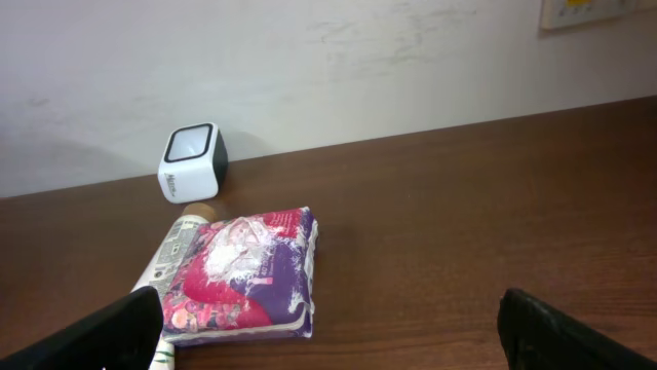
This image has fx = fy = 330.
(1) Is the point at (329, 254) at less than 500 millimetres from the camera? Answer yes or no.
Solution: yes
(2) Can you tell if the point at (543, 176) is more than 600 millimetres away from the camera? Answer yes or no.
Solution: no
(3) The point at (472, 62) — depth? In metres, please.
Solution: 0.550 metres
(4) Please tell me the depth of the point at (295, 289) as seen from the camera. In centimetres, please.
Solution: 26.3 centimetres
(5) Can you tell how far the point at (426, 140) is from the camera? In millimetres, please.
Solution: 576 millimetres
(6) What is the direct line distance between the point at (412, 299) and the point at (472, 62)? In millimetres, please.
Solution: 431 millimetres
